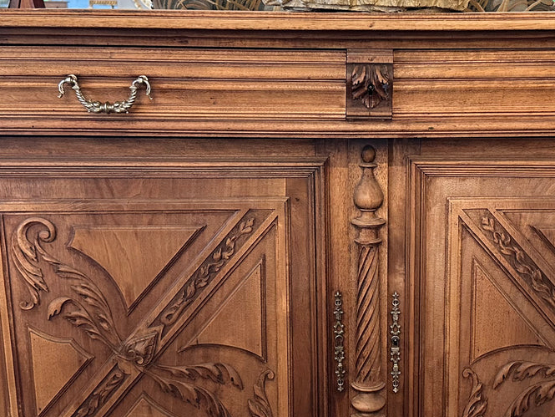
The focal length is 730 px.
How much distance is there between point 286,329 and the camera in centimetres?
138

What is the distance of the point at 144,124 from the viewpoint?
1248 mm

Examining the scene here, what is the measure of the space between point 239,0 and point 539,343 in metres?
0.88

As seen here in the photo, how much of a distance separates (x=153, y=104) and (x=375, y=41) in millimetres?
383

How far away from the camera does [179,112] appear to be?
1.24 metres

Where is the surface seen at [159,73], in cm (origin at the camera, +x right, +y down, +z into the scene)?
(-19, -22, 122)

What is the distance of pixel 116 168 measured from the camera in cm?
132

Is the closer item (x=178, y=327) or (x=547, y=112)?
(x=547, y=112)

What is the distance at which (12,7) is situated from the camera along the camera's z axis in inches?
61.2

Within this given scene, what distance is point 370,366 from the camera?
1.34 m

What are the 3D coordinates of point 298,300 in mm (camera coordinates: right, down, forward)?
(42, 172, 1364)

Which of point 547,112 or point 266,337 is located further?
point 266,337

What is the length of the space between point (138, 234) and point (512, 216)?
680mm

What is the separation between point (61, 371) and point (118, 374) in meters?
0.11

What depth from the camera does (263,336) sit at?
1391 mm

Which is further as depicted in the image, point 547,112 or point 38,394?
point 38,394

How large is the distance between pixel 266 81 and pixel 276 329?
47cm

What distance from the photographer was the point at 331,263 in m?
1.33

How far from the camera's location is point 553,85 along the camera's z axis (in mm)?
1158

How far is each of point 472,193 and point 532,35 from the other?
29 cm

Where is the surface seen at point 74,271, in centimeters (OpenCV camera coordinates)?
(-37, 12, 139)
